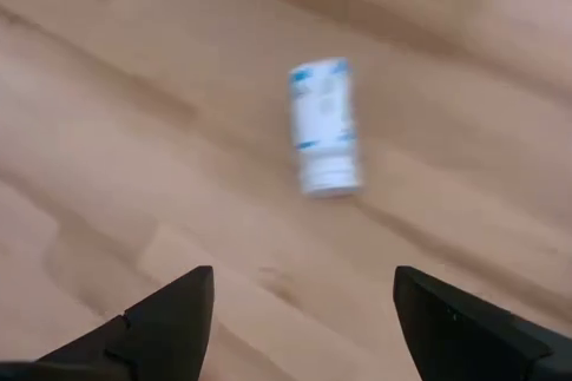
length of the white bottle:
8.5 centimeters
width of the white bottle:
4.0 centimeters
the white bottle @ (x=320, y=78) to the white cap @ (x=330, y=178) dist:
6.4 centimeters
